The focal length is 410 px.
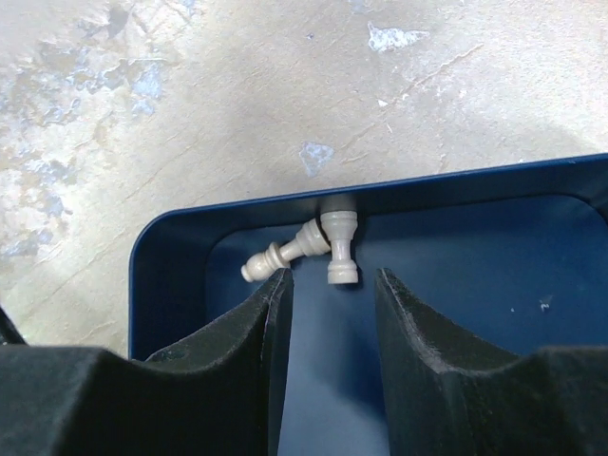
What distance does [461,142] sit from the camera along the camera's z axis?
185mm

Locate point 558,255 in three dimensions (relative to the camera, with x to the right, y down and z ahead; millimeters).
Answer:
(106, 11, 163)

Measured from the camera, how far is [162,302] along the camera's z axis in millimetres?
169

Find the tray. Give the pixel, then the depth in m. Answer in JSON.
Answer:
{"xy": [516, 180], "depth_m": 0.137}

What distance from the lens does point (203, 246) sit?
0.195 metres

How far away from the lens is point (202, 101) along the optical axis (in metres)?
0.229

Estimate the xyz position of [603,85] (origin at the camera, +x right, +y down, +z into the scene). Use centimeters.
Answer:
(13.2, -6.3, 17.1)

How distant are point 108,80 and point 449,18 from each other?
0.192 meters

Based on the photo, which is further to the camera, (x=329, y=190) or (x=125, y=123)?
(x=125, y=123)

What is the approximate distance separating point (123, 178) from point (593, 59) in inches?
9.47

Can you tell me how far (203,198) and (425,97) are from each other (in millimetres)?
122

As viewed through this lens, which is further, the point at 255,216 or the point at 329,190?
the point at 255,216

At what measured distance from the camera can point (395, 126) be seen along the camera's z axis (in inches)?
7.68

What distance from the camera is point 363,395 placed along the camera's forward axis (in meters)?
0.178

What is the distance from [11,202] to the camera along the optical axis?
0.255 m

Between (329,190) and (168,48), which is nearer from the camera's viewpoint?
(329,190)

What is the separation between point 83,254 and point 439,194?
193 mm

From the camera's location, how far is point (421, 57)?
0.197 m
